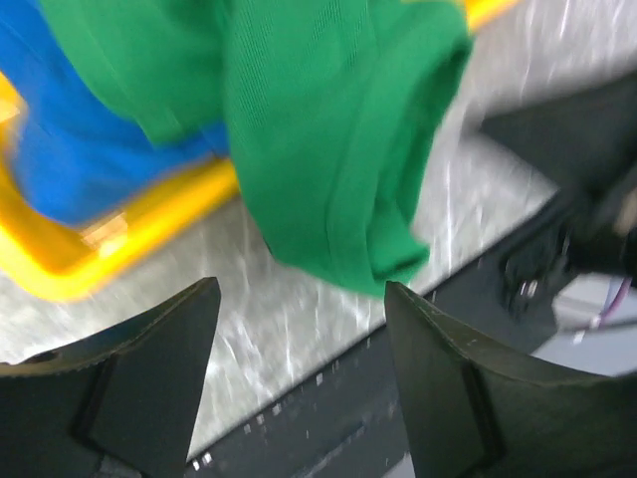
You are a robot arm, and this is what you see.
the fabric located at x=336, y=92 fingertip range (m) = 0.096
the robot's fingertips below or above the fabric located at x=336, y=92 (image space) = below
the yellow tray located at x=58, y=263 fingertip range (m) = 0.118
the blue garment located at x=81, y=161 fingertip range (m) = 0.120
